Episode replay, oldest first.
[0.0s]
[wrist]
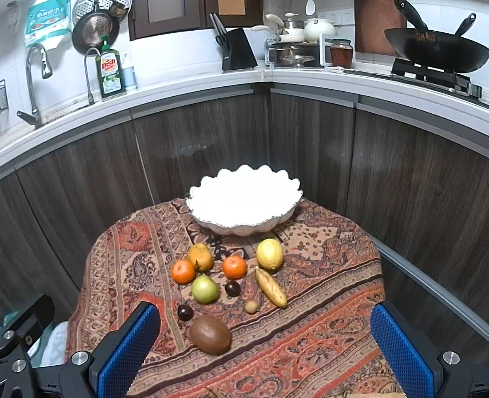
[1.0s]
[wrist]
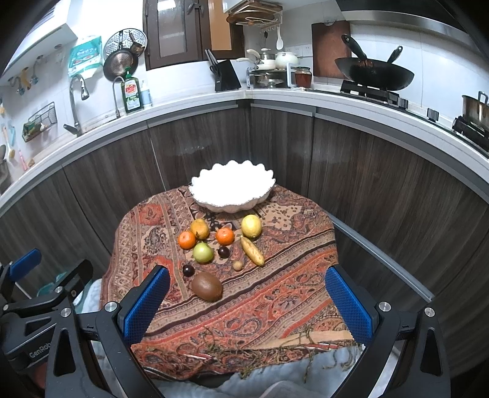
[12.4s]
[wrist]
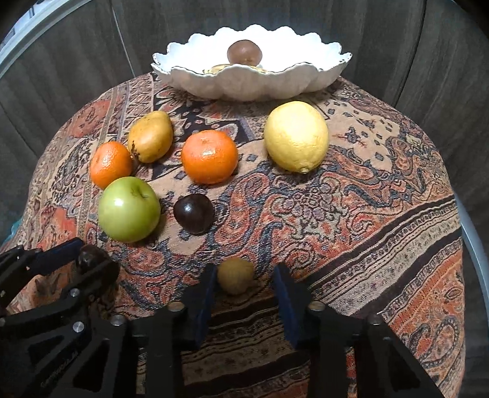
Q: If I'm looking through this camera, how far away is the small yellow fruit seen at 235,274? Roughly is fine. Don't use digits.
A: Ten centimetres
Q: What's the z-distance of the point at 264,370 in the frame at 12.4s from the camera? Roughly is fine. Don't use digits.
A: Nine centimetres
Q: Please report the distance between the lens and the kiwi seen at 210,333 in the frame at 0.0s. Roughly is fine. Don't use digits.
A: Thirty-three centimetres
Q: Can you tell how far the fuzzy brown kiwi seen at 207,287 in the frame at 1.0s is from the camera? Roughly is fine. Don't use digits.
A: Thirty-four centimetres
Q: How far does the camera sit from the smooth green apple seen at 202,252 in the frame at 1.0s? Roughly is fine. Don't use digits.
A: Forty-two centimetres
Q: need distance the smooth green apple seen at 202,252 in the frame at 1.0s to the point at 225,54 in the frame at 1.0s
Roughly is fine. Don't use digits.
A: One hundred forty-five centimetres
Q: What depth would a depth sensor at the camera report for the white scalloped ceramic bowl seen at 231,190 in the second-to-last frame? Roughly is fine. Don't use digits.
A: Sixty-seven centimetres
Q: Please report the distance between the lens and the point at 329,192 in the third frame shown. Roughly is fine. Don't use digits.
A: Sixteen centimetres
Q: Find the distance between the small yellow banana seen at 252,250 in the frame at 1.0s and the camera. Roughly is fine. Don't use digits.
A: Forty-three centimetres
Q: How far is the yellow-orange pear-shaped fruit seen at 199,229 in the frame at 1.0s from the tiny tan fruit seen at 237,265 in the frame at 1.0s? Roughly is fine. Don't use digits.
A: Fifteen centimetres
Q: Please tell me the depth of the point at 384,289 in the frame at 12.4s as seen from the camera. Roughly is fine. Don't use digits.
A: Eleven centimetres
